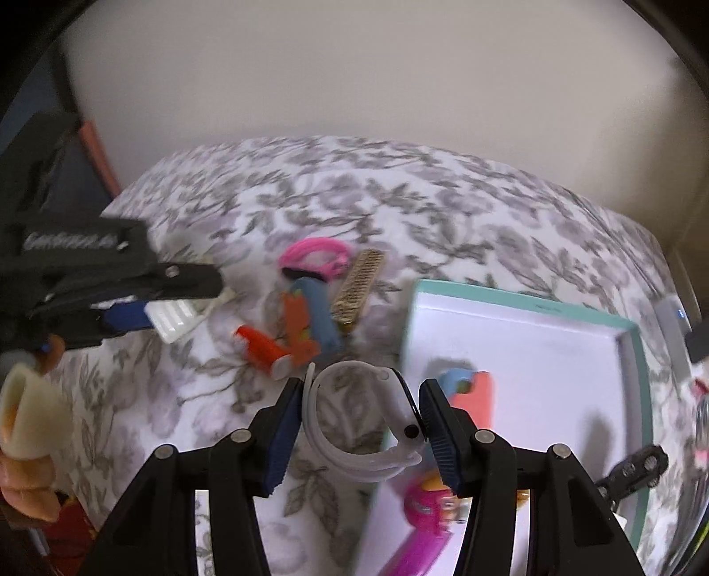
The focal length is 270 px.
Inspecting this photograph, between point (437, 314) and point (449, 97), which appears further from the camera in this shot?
point (449, 97)

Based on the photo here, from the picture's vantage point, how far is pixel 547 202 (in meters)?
0.29

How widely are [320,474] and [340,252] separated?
190 millimetres

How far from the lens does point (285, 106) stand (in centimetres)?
41.6

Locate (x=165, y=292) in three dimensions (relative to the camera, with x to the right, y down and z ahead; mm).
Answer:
(-87, -9, 100)

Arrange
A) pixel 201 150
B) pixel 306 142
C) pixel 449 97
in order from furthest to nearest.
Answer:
pixel 201 150 > pixel 306 142 > pixel 449 97

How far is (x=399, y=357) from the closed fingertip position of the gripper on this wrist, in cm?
7.6

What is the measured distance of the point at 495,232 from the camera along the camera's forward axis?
0.863 feet

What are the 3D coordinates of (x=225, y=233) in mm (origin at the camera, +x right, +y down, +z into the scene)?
(-166, -98, 300)

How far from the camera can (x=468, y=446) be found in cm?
7.1

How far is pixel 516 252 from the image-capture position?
24.7 cm

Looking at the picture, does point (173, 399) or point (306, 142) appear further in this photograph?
point (306, 142)

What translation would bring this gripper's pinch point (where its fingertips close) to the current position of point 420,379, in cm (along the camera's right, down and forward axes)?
(4.2, 1.1, 5.7)

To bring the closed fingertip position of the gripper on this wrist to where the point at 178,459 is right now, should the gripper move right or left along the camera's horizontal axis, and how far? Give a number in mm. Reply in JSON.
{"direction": "left", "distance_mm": 56}

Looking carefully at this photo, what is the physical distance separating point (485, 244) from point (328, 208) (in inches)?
7.11

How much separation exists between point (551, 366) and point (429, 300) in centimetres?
11.7

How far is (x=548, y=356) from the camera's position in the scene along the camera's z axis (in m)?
0.18

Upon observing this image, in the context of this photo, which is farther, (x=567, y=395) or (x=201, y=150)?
(x=201, y=150)

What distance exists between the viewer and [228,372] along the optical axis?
202mm

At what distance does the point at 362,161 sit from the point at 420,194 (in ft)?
0.40

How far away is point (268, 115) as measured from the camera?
44.3 cm

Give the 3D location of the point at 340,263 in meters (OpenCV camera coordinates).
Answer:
(-0.017, -0.043, 0.237)

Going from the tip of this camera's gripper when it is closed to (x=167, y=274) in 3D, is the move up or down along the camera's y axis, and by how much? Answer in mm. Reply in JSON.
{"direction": "up", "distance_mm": 53}

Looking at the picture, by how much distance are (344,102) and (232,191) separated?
0.827 feet

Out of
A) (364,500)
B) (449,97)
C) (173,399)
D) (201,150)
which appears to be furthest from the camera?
(201,150)

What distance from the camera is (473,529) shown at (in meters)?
0.04

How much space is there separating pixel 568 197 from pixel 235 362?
488 millimetres
